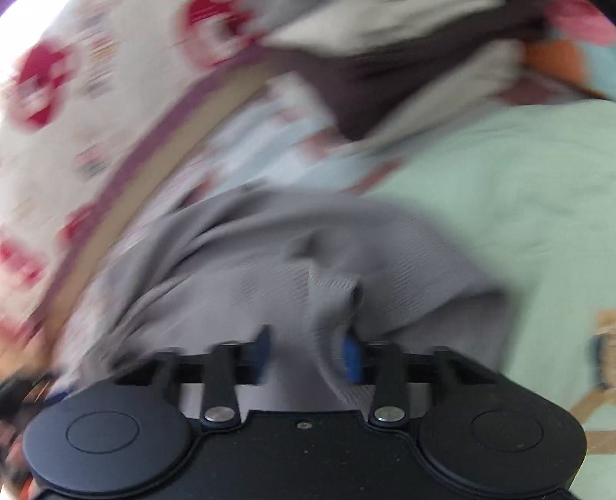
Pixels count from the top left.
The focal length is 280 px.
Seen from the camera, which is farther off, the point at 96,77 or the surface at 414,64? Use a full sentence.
In this photo, of the point at 96,77 and the surface at 414,64, the more distant one is the point at 96,77.
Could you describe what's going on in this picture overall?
A grey garment or cloth lies loosely spread out on a pale green fabric surface, with more folded or piled fabrics behind it. To the left is a white surface with red and pink patterns and a purple edge. A black gripper with two rounded sides reaches in from the bottom of the view.
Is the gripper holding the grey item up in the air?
No, it's lying on the surface.
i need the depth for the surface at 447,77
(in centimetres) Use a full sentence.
The distance from the camera to the surface at 447,77 comes out to 18.9 centimeters.
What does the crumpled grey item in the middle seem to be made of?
Soft, finely ribbed fabric
